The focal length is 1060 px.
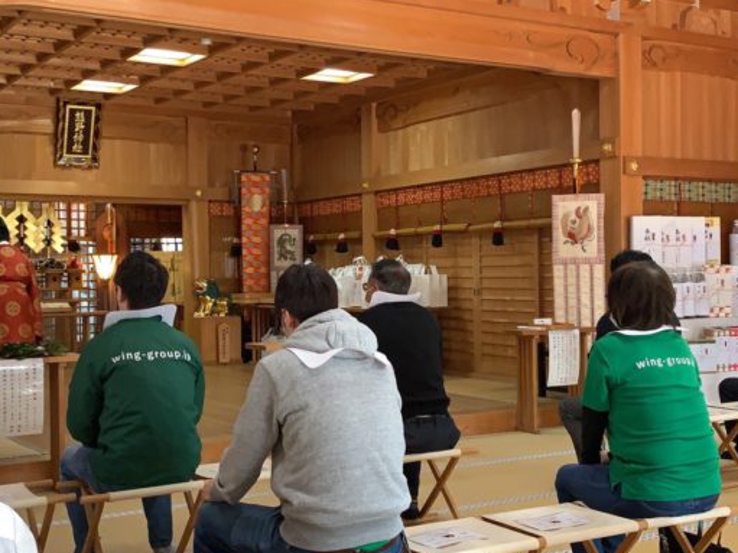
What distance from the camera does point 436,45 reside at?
746cm

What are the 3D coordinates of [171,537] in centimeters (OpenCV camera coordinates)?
(-83, 110, 444)

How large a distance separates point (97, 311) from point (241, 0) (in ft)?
19.7

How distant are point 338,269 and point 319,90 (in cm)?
203

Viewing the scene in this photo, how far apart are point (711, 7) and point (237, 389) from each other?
537 cm

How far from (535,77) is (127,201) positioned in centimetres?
544

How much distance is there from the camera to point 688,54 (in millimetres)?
8747

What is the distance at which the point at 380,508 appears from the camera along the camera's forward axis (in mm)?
2864

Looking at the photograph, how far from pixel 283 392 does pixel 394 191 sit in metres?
9.06

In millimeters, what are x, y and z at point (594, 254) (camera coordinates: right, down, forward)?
(1740, -166, 8153)

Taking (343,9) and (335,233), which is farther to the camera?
(335,233)

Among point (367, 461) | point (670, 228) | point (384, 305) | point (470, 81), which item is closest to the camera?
point (367, 461)

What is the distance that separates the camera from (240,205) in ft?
43.2

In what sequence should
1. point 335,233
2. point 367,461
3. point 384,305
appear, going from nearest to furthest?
point 367,461, point 384,305, point 335,233

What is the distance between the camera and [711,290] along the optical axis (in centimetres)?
832

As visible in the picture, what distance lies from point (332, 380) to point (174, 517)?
8.85 ft

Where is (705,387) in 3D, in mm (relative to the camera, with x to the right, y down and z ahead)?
(2496, 825, 7800)

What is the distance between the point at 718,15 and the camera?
895 cm

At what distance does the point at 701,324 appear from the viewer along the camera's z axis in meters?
8.19

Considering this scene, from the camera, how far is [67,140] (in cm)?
1210

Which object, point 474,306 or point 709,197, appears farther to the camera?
point 474,306

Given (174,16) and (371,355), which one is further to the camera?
(174,16)

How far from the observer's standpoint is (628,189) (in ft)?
27.4
